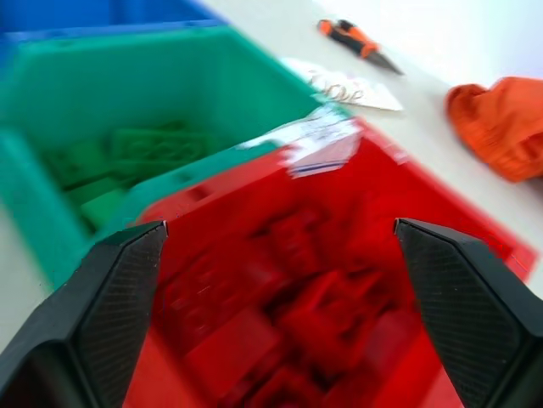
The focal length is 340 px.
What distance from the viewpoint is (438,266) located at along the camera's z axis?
0.078m

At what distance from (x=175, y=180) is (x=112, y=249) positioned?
2.55 inches

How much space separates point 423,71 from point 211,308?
57.5 centimetres

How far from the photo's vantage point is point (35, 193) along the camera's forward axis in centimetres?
14.7

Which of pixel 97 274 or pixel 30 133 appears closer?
pixel 97 274

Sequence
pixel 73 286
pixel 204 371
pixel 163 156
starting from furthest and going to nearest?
pixel 163 156
pixel 204 371
pixel 73 286

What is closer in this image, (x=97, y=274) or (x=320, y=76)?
(x=97, y=274)

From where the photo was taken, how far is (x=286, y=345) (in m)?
0.157

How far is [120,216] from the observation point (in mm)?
124

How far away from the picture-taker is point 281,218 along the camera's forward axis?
0.189 meters

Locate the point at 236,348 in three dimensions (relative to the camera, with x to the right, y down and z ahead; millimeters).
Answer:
(-13, 61, 142)

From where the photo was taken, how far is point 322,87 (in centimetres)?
39.2

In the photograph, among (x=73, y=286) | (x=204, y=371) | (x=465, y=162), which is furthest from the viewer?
(x=465, y=162)

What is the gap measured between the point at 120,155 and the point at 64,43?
65mm

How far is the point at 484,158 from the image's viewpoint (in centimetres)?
40.7

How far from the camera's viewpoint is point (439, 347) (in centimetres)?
7.8

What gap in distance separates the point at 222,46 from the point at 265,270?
15.8 centimetres

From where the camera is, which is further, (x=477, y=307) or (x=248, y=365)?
(x=248, y=365)

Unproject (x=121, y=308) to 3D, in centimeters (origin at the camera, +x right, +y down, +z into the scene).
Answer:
(-2.9, 2.2, 6.8)

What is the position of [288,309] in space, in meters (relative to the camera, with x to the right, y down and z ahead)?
(0.010, 0.051, 0.162)

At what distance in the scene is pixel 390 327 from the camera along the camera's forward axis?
0.591 feet

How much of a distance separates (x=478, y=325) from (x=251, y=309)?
0.106m

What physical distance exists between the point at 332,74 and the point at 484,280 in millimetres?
452
